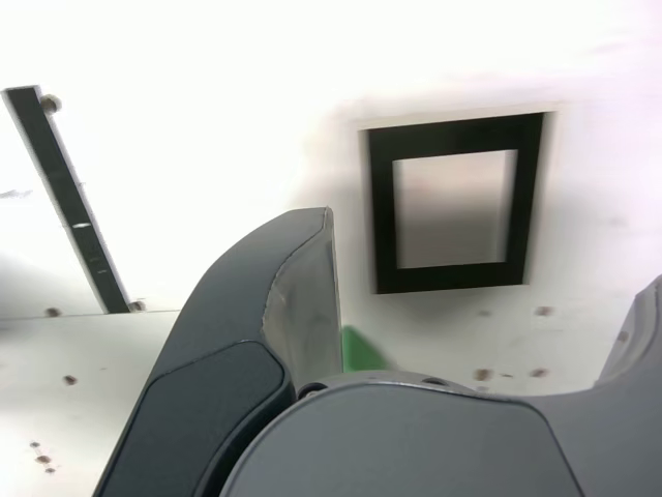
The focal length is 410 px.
Q1. To guard the green cube at column 361, row 350 against a sideways collision with the strip, on which side of the green cube at column 361, row 350 should a bumper go, left or right?
A1. left

Q2. If the robot grabbed the green cube at column 361, row 350 when it meant to grab the strip, did it err to the left or right?
A2. right

Q3. Suppose the image is mirrored top-to-bottom; is the strip then positioned lower in it than the green cube at column 361, row 350?
A3. yes

